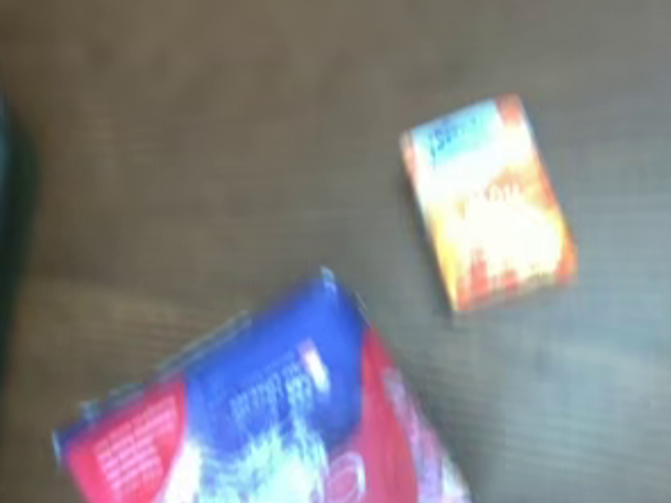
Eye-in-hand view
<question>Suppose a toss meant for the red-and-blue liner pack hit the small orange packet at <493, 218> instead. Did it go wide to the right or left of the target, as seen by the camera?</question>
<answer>right</answer>
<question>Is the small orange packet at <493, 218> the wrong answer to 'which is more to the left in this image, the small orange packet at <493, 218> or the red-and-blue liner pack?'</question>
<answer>yes</answer>
